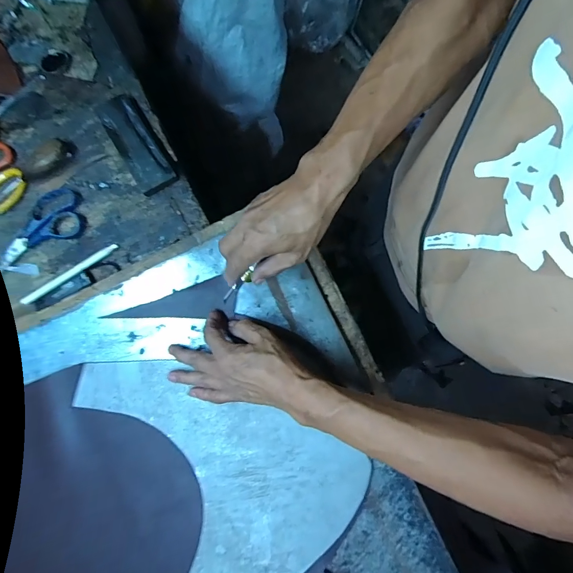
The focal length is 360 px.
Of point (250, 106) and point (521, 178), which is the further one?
point (250, 106)

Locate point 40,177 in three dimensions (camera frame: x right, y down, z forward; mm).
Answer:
(-343, -152, 500)

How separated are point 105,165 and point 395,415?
0.49 metres

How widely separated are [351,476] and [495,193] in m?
0.33

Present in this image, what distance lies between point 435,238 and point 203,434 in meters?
0.34

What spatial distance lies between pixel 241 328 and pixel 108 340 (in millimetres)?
176

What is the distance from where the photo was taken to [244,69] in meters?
0.95

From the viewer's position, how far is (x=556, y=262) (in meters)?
0.20

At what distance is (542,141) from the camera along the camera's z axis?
0.22 m

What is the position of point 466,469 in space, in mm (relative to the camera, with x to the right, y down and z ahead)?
(136, 139, 272)

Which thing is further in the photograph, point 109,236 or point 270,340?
point 109,236

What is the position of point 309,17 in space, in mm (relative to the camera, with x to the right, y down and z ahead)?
(79, -934, 1242)

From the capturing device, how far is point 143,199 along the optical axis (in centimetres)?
49.1

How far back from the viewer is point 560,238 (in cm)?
19.4

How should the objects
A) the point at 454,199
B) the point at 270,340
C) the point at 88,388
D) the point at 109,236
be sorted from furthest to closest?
the point at 109,236
the point at 88,388
the point at 270,340
the point at 454,199

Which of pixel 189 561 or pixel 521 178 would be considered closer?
pixel 521 178

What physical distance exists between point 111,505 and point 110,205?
38.5 centimetres

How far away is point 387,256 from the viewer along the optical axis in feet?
1.69

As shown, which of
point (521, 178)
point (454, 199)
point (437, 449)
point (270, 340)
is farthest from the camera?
point (270, 340)

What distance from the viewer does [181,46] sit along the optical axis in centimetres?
84.8

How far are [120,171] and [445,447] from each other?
50.6 centimetres

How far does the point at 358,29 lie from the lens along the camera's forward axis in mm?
1405

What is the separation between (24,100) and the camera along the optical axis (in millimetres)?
534
